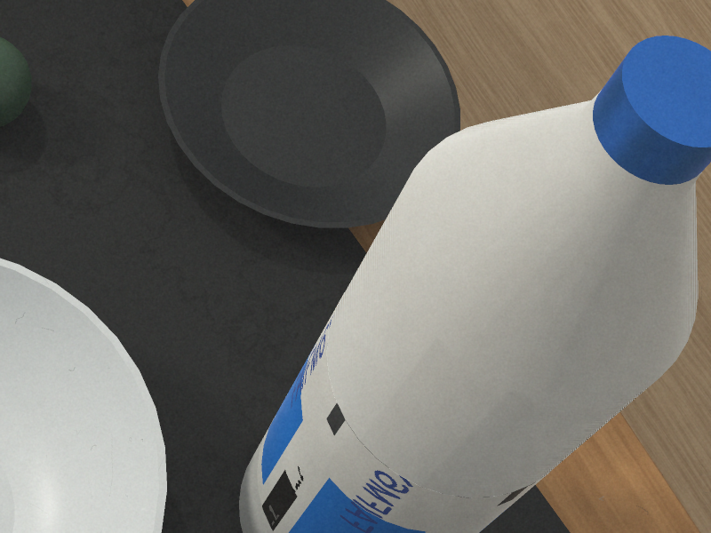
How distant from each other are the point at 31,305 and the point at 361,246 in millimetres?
167

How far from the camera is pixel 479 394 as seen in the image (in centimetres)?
34.6

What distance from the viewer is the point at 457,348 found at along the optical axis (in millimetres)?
338

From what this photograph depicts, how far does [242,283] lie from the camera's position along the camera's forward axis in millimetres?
597

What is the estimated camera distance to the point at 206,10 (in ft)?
2.092

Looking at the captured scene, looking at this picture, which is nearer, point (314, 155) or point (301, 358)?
point (301, 358)

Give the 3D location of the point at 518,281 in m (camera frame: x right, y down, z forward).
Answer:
(0.040, 0.004, 0.324)

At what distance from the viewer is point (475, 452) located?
37.4 cm

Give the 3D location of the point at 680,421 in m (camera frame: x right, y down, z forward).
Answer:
(0.347, 0.166, 1.414)

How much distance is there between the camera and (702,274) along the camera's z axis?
1.512 m

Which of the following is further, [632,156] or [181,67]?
[181,67]

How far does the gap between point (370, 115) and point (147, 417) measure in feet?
0.721

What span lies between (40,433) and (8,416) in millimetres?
15

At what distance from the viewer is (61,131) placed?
60.9 centimetres

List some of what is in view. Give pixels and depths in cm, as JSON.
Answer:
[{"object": "plate", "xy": [306, 104], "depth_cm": 64.7}]

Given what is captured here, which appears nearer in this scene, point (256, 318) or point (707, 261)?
point (256, 318)

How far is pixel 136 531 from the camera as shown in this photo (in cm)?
48.9

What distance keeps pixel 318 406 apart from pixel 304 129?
0.241 metres
